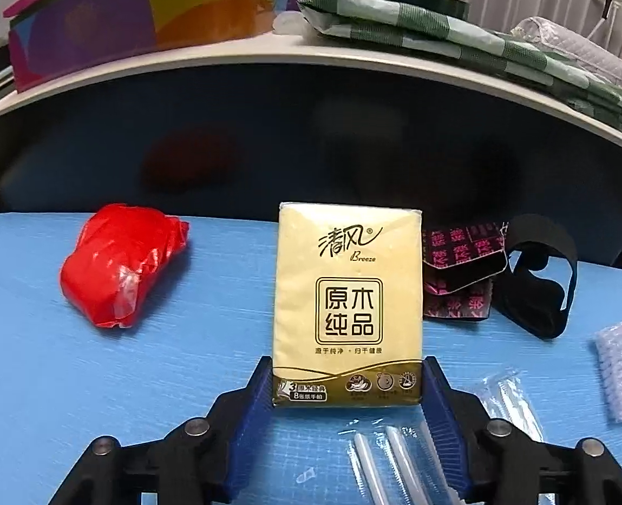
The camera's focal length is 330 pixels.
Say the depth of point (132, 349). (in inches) about 5.4 in
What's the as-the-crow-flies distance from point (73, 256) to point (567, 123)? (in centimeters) about 26.6 cm
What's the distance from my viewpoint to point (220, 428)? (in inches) about 3.0 in
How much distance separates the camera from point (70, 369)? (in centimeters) about 12.5 cm
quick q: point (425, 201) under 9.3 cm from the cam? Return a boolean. false
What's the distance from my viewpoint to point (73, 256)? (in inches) about 5.7 in
